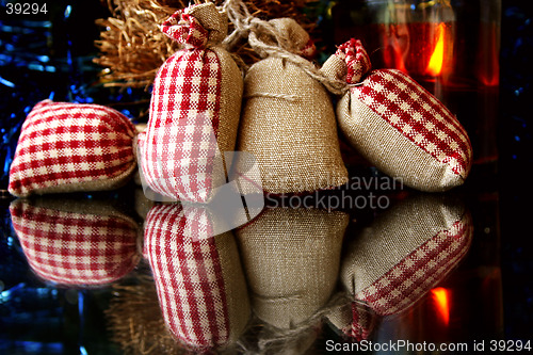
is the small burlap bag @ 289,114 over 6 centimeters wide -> no
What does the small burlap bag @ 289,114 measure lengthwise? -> It's 7.5 centimeters long.
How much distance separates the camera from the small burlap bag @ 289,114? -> About 33.0 centimeters from the camera.
